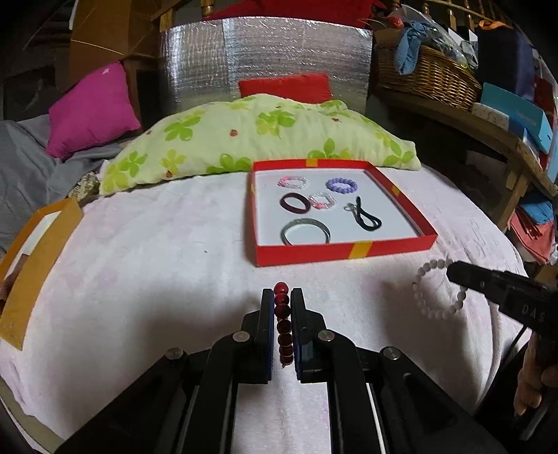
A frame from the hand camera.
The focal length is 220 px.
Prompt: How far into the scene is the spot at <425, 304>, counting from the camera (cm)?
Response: The spot at <425, 304> sits about 20.4 centimetres away.

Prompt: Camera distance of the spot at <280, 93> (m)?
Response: 0.785 metres, roughly.

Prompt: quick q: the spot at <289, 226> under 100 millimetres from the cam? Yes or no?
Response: no

